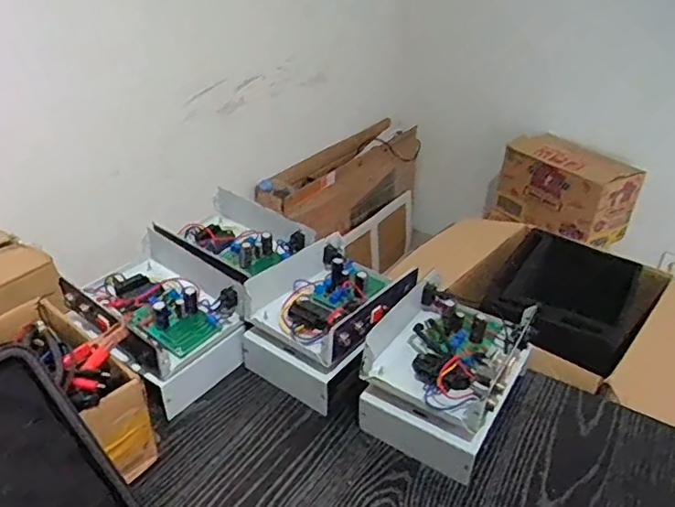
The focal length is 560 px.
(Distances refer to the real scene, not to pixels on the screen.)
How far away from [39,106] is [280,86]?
74.1cm

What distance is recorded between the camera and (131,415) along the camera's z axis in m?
0.581

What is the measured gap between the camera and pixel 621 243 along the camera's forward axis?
1.958m

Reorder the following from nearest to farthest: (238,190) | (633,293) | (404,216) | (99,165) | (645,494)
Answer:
(645,494), (633,293), (99,165), (238,190), (404,216)

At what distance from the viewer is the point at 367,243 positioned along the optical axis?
2.246 m

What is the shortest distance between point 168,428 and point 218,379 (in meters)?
0.180

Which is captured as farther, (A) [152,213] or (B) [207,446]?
(A) [152,213]

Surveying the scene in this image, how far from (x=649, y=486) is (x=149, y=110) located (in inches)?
59.87

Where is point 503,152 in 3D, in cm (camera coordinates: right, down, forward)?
(57.2, -34.8, 192.3)

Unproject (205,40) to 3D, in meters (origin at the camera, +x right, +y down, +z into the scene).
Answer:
(-0.370, -0.595, 1.561)

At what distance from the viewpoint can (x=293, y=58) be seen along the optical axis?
1.767 metres

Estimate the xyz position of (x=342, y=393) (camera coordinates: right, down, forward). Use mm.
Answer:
(6, 174, 697)

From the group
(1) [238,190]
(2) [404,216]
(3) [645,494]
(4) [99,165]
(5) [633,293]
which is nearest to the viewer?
(3) [645,494]

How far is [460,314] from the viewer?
2.416 feet

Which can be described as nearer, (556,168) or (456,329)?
(456,329)

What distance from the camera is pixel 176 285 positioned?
783mm

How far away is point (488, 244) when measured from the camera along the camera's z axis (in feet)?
4.578

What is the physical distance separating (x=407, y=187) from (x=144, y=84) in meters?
1.110

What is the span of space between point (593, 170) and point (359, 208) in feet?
2.638

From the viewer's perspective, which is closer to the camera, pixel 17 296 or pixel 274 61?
pixel 17 296

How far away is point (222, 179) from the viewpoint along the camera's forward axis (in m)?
1.813

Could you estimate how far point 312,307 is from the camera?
2.468 ft

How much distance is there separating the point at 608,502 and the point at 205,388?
57.1 cm
